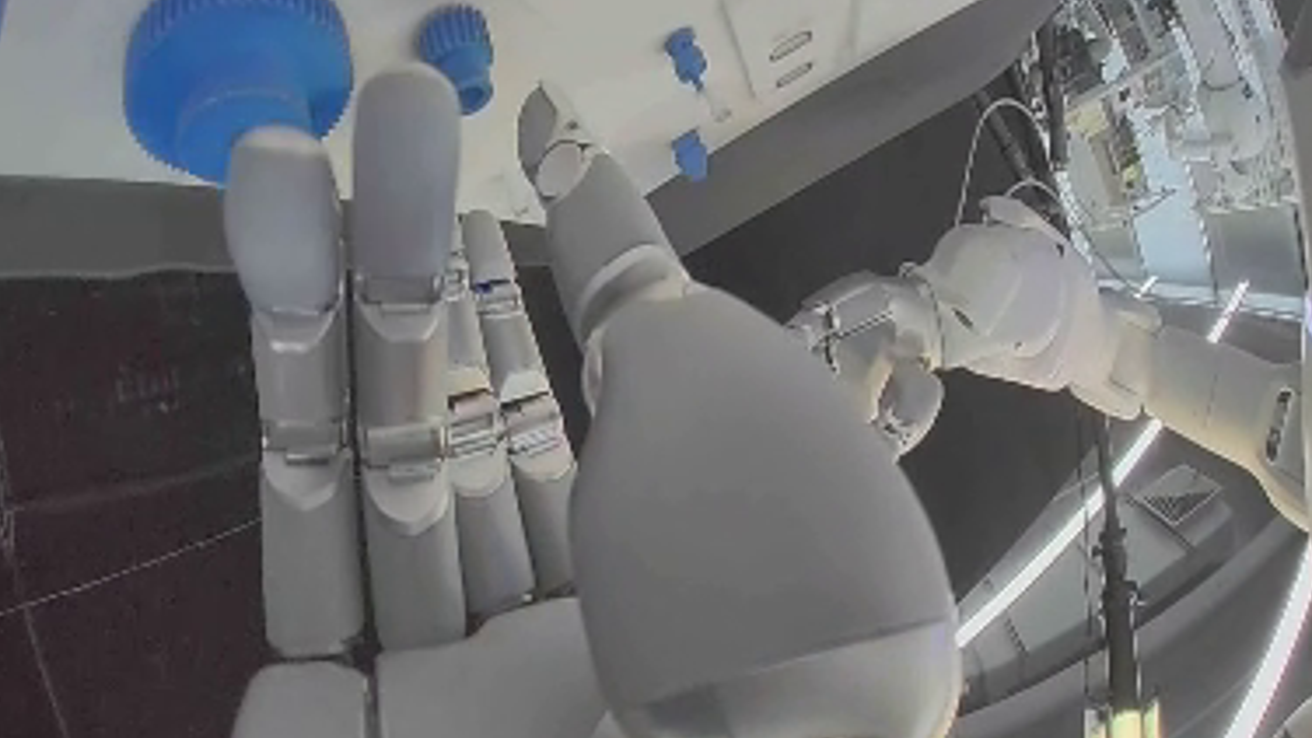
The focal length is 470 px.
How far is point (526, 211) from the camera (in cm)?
29.0
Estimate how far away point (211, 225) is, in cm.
14.2
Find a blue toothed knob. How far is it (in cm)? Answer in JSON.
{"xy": [460, 36], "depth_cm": 11.8}
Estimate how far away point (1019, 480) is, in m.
1.04
